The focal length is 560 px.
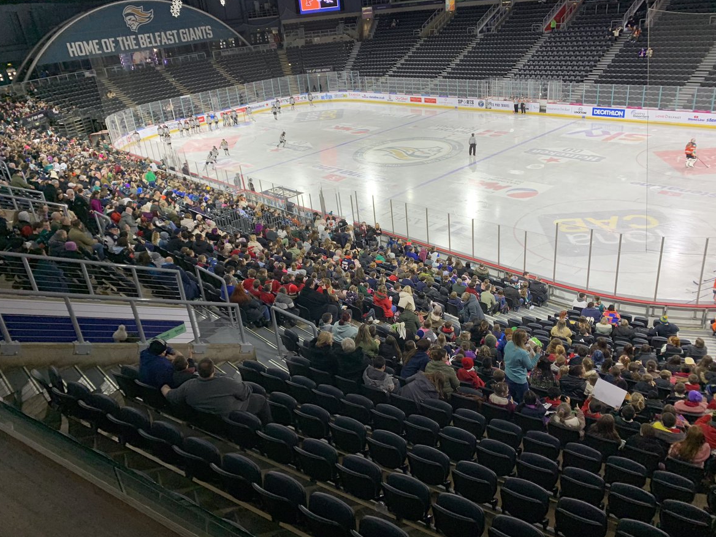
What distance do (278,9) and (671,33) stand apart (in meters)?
39.4

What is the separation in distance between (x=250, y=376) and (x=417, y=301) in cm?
577

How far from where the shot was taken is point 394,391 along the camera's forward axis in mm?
7411

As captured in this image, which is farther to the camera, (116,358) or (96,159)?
(96,159)

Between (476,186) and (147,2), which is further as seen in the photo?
(147,2)

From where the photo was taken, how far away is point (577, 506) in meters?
4.82

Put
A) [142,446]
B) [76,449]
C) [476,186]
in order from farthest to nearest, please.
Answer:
[476,186] > [142,446] > [76,449]

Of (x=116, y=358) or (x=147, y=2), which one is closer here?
(x=116, y=358)

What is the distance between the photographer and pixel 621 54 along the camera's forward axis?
35.3m

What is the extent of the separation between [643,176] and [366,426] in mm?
21067

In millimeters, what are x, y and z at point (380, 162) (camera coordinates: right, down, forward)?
(1171, -5564, 29229)

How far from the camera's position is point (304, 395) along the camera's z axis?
6.99 m

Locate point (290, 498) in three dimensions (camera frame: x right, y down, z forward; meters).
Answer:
(-0.57, 1.95, 4.73)

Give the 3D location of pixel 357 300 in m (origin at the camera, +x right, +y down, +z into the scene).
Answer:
(-0.02, 0.65, 11.30)

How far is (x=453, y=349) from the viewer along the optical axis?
9476mm

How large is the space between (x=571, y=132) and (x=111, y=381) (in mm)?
30340

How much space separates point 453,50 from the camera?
4605cm

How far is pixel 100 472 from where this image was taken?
428cm

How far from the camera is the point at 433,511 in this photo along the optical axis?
15.3 ft

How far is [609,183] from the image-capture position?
22.7m

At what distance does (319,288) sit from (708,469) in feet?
21.8

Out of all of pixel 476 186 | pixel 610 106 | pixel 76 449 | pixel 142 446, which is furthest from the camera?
pixel 610 106

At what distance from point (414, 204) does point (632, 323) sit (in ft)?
38.2
